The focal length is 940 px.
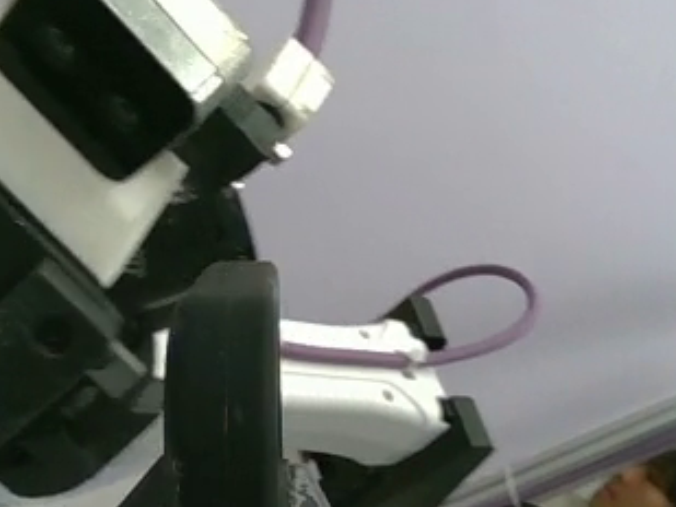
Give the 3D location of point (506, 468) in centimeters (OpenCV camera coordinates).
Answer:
(15.0, 19.4, 84.3)

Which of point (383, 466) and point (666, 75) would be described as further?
point (666, 75)

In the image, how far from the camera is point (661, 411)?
2.694ft

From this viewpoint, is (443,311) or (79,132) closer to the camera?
(79,132)

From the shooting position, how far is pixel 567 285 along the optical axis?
2.667ft

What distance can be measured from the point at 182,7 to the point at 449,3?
1.960 feet

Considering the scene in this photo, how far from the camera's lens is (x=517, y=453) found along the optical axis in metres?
0.85

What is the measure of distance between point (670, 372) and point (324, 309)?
307 mm

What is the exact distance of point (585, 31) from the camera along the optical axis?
0.76m

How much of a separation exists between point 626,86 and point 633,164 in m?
0.06

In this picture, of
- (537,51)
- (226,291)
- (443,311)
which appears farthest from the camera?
(443,311)

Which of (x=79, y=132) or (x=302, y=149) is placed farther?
(x=302, y=149)

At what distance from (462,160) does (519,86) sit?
0.240 feet

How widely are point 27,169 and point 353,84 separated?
589 mm

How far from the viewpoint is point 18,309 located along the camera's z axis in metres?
0.18

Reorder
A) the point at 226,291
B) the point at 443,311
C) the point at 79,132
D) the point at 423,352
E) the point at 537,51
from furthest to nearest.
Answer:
1. the point at 443,311
2. the point at 537,51
3. the point at 423,352
4. the point at 79,132
5. the point at 226,291

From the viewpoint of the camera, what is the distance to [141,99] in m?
0.19

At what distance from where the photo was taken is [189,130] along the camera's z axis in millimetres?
192

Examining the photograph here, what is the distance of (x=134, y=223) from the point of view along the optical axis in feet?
0.69

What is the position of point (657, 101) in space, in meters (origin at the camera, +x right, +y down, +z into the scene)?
(0.254, -0.120, 0.777)

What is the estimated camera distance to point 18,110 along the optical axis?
0.652 feet

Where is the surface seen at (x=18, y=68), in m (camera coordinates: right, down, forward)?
(-0.067, -0.038, 0.195)

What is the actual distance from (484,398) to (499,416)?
0.02 metres
